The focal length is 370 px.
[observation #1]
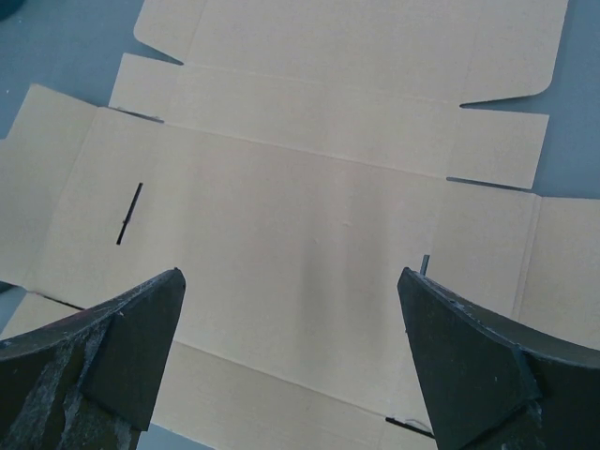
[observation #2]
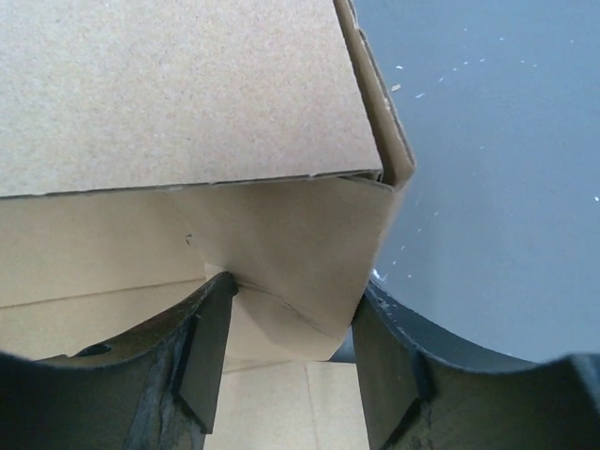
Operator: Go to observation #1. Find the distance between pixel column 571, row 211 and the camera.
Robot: 26 cm
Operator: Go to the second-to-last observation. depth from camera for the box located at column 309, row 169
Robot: 31 cm
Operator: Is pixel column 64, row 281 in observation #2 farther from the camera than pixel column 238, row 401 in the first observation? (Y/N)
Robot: N
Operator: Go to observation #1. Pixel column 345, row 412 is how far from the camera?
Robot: 27 cm
